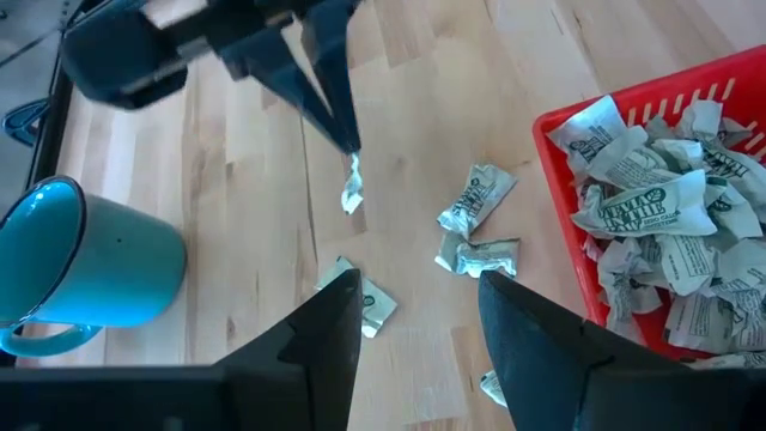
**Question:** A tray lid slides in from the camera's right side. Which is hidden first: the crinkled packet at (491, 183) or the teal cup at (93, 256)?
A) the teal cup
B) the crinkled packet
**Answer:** B) the crinkled packet

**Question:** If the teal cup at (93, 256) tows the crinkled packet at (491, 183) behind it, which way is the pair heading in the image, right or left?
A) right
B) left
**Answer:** B) left

